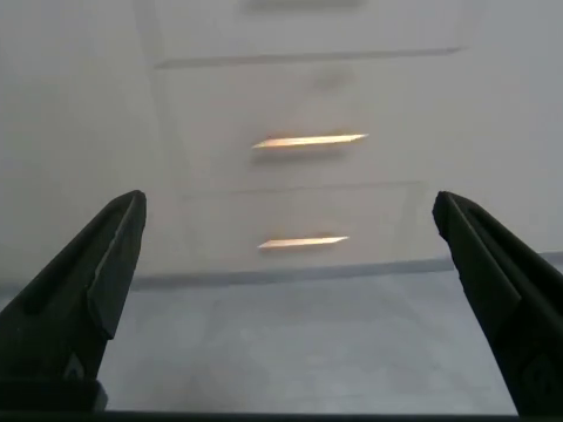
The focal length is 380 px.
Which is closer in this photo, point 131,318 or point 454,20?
point 454,20

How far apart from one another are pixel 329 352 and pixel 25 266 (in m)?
0.64

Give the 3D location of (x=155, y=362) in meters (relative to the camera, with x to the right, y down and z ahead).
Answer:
(-0.242, 0.291, 0.720)

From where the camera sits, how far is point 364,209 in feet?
2.37

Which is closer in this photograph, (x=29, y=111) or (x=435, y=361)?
(x=29, y=111)

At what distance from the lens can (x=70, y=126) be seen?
54.6 cm

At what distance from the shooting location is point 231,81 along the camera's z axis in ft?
1.71

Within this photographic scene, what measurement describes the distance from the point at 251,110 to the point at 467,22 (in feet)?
0.99

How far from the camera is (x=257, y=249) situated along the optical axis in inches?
30.56

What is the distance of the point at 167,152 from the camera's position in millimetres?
595

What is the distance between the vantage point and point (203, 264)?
807 mm

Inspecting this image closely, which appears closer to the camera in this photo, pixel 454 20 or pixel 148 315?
pixel 454 20

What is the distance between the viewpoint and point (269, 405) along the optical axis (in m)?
0.67

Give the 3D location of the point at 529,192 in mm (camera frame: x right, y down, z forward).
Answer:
(462, -34, 731)

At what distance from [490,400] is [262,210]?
520mm

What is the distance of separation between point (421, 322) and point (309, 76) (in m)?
0.53

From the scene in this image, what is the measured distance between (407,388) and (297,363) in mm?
199

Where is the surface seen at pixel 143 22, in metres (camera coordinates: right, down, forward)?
(-0.168, -0.229, 0.455)

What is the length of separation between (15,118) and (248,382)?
0.57 meters

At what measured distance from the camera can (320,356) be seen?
0.72 meters

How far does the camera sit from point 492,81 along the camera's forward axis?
55.8 cm
